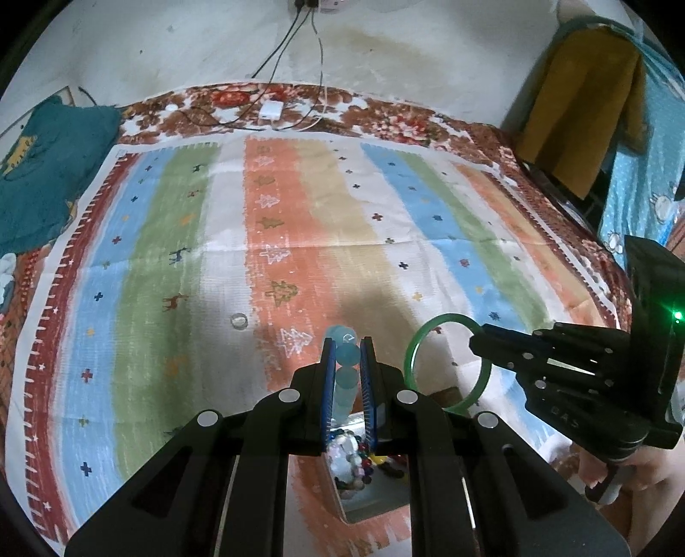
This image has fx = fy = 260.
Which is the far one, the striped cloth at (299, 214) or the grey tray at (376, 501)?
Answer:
striped cloth
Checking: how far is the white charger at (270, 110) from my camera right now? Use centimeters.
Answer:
68.0
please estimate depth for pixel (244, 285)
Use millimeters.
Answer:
317
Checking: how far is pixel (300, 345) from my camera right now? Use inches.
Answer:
11.2
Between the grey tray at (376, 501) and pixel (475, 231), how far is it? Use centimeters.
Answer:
54.4
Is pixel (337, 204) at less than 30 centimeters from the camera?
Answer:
No
